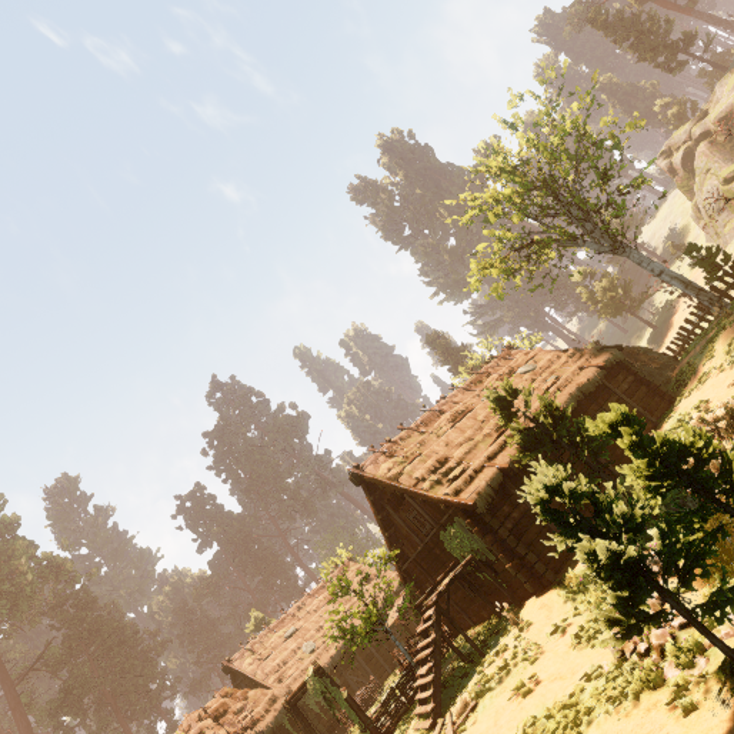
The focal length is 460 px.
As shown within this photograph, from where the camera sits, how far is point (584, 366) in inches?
818

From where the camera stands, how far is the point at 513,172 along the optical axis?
2557 centimetres

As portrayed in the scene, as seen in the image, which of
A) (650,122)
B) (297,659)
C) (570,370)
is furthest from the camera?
(650,122)

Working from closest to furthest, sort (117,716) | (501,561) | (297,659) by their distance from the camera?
(501,561)
(297,659)
(117,716)

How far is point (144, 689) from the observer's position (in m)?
52.9

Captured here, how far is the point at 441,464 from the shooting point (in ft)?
58.2

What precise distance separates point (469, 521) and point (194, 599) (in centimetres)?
6487

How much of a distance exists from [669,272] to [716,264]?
10.6ft

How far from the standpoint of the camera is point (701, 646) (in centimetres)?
683

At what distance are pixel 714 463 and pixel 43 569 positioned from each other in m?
64.6

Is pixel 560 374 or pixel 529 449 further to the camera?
pixel 560 374

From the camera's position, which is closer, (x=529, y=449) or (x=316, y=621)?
(x=529, y=449)

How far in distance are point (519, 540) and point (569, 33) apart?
81.3 meters

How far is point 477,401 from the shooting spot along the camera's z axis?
21.7m

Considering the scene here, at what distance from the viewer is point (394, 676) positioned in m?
26.1

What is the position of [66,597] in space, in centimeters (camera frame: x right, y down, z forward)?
(-3571, 2769, 5549)

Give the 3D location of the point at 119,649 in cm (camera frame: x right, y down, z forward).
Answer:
(-2723, 3132, 5098)

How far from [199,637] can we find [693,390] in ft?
226

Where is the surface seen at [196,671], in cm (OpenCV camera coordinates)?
(-2852, 5158, 7702)

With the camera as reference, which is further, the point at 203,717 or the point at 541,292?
the point at 541,292

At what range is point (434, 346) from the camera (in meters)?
63.0

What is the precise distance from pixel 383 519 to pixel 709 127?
5183 cm

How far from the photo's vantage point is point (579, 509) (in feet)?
47.6
